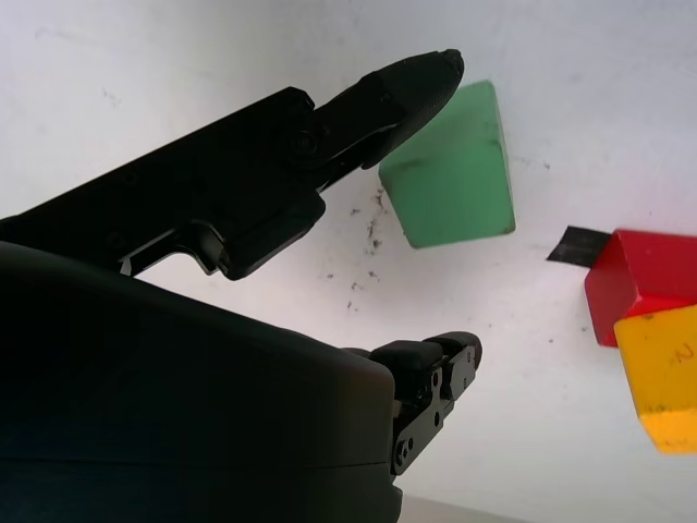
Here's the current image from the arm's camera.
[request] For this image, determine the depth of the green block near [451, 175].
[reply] 0.165 m
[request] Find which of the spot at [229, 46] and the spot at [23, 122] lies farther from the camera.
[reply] the spot at [23, 122]
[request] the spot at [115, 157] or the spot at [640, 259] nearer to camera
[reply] the spot at [640, 259]
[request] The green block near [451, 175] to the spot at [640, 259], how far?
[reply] 0.119 m
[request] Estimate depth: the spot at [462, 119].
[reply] 0.169 m
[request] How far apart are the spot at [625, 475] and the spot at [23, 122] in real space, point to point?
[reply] 0.615 m
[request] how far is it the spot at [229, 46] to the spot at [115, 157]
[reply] 0.110 m
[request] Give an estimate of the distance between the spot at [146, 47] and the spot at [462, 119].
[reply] 0.151 m
